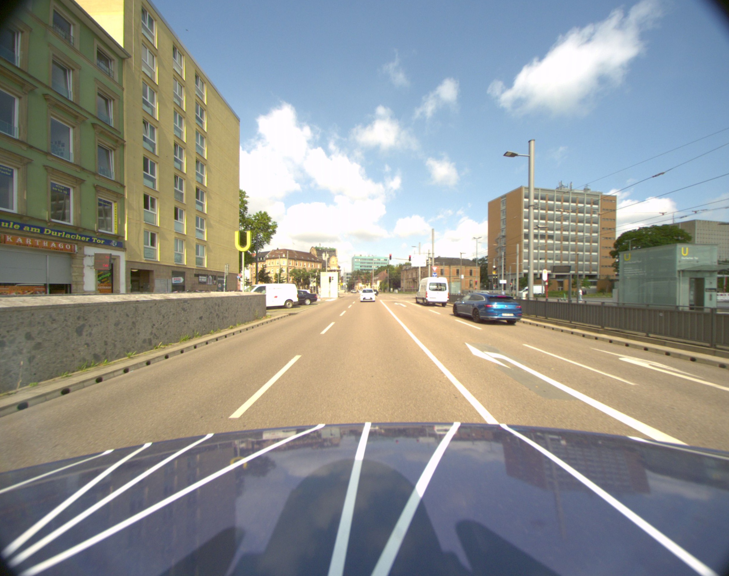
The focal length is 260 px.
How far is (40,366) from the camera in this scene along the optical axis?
14.1 feet

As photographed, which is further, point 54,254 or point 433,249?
point 433,249

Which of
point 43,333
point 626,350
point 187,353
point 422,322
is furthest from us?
point 422,322

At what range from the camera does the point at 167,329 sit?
696 centimetres

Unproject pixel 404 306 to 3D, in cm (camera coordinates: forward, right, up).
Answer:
(2338, 360, -165)

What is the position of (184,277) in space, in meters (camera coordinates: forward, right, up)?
(23.64, -15.96, 0.93)

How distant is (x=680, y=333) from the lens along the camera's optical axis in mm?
6640

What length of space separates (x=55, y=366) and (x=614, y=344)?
43.2ft

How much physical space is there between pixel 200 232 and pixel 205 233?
421 millimetres

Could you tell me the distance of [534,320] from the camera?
29.0ft

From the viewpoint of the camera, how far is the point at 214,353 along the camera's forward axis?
7.16 metres

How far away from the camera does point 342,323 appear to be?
12.6m

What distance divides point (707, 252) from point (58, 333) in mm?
26681

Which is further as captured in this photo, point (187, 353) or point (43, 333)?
point (187, 353)

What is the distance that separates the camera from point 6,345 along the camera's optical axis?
389 centimetres

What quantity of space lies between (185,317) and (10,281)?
489 inches

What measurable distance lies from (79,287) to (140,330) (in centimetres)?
1442

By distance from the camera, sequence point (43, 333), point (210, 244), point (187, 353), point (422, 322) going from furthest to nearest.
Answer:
point (210, 244) → point (422, 322) → point (187, 353) → point (43, 333)

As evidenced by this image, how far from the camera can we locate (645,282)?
17604mm

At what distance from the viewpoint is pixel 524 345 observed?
803 centimetres

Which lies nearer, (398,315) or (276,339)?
(276,339)

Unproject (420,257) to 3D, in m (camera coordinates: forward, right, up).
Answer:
(34.22, 7.29, 3.97)

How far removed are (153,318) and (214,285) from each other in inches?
952
